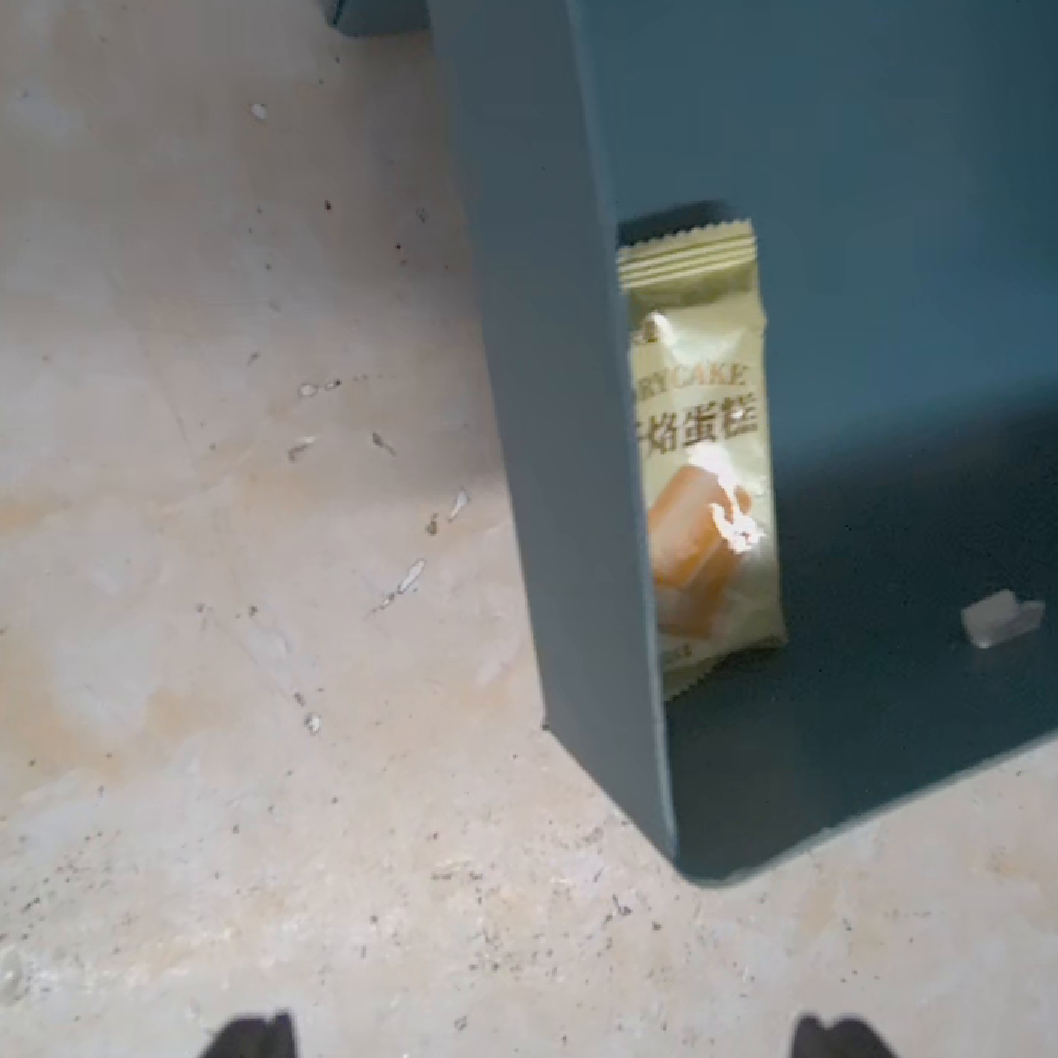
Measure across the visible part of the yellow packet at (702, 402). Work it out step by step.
Real size ≈ 7.6 cm
Edges: (685, 232), (729, 653)
Size in pixels = √((729 - 685)² + (653 - 232)²) = 423 px
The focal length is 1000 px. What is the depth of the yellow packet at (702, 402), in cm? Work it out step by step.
Depth = focal length × real size / size in pixels = 1000 × 7.6 / 423 = 18.0 cm
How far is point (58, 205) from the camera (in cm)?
23.3
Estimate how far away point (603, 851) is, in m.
0.288
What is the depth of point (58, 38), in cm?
23.1
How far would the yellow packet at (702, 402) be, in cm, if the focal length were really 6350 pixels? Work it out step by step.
Depth = focal length × real size / size in pixels = 6350 × 7.6 / 423 = 114.1 cm
